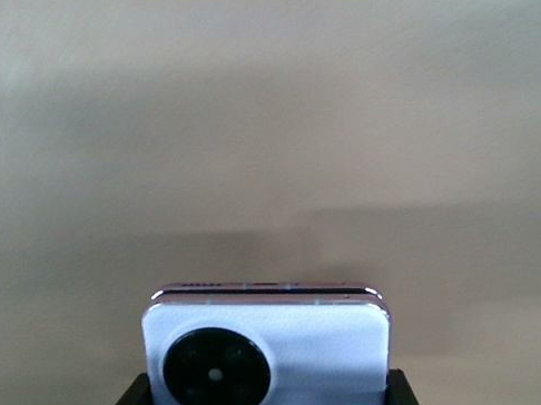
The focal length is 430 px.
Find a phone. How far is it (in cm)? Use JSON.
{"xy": [268, 372], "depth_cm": 13.0}
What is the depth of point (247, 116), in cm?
19.2
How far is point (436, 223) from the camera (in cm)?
20.9
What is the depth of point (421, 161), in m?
0.197
